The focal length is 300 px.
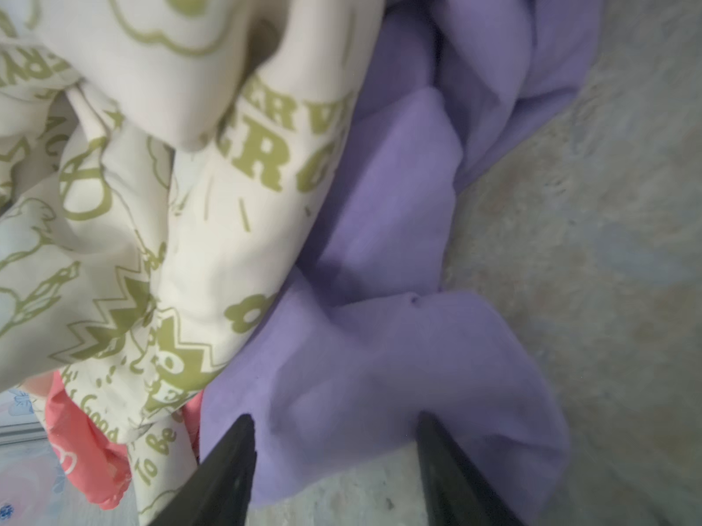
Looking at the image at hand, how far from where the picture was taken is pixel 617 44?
0.304 feet

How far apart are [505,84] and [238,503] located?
12.9 centimetres

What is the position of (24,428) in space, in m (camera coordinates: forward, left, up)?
(0.633, 0.748, -0.355)

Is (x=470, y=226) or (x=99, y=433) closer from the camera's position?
(x=470, y=226)

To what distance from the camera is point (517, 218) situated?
4.03 inches

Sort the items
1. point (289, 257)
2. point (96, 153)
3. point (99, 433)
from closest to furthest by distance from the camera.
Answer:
point (289, 257) → point (96, 153) → point (99, 433)

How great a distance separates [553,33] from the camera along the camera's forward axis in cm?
7.9

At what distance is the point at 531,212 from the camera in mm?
100

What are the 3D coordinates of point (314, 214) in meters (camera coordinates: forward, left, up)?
(0.069, 0.009, 0.011)

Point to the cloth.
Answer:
[393,355]

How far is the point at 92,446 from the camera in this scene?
0.551ft

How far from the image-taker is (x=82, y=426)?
0.158m

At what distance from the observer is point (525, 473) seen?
0.086m

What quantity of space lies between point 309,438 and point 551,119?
128mm

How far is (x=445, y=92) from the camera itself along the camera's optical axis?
92 millimetres

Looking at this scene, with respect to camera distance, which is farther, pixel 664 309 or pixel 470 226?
pixel 470 226

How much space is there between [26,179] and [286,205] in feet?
0.416

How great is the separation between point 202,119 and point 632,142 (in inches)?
4.37
